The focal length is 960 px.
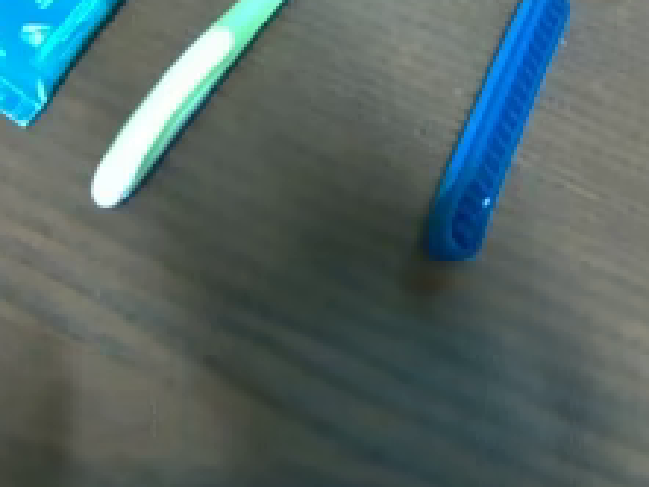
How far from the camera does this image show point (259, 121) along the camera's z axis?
0.720 ft

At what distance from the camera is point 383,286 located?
210 mm

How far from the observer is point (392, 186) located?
0.220 metres

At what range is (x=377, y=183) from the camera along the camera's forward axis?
220 millimetres

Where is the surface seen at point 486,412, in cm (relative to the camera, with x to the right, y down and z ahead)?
(3.3, 3.4, 20.4)

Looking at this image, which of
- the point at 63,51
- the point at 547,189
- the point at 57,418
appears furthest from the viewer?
the point at 547,189

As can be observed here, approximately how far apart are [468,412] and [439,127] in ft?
0.222

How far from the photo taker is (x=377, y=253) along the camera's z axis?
0.698 ft

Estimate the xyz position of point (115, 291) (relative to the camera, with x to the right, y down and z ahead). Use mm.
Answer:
(-43, 10, 197)

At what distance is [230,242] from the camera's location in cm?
20.6

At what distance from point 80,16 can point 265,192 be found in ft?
0.189

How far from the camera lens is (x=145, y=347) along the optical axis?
0.635 ft

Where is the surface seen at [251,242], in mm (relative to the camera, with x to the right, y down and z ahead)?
(-16, -1, 207)

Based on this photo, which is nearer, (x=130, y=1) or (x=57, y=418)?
(x=57, y=418)

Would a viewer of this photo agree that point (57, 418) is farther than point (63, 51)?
No

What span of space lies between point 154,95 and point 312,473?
85 mm

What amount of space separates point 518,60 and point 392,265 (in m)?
0.066

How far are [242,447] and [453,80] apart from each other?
10.4 centimetres

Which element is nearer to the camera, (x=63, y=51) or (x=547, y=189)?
(x=63, y=51)

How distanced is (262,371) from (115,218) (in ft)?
0.147

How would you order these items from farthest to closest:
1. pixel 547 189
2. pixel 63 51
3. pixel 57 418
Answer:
pixel 547 189 > pixel 63 51 > pixel 57 418

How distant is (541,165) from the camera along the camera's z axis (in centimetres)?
23.1

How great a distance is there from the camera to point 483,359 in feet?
0.684
